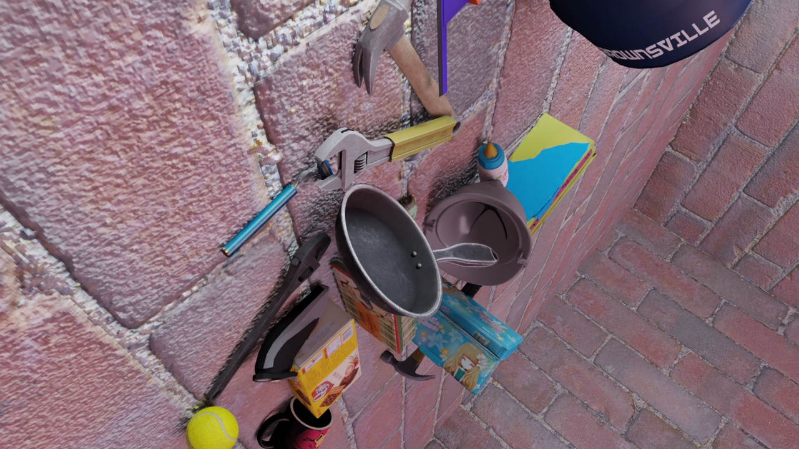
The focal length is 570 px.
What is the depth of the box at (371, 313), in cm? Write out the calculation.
Endpoints: (330, 266), (414, 334)
Physical span: about 16.3 cm
Span in the image = sqrt((414 - 330)^2 + (334 - 266)^2) = 108 px
Depth = focal length * physical span / span in the image = 570 * 16.3 / 108 = 86.0 cm
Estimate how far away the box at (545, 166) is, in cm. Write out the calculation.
Endpoints: (593, 140), (527, 223)
Physical span: about 20.8 cm
Span in the image = sqrt((593 - 527)^2 + (223 - 140)^2) = 106 px
Depth = focal length * physical span / span in the image = 570 * 20.8 / 106 = 111.8 cm
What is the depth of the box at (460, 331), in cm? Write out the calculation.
Endpoints: (442, 283), (520, 343)
Physical span: about 18.8 cm
Span in the image = sqrt((520 - 442)^2 + (343 - 283)^2) = 98 px
Depth = focal length * physical span / span in the image = 570 * 18.8 / 98 = 109.3 cm
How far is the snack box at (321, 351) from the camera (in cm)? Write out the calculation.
Endpoints: (353, 319), (305, 406)
Physical span: about 15.7 cm
Span in the image = sqrt((353 - 305)^2 + (406 - 319)^2) = 99 px
Depth = focal length * physical span / span in the image = 570 * 15.7 / 99 = 90.4 cm
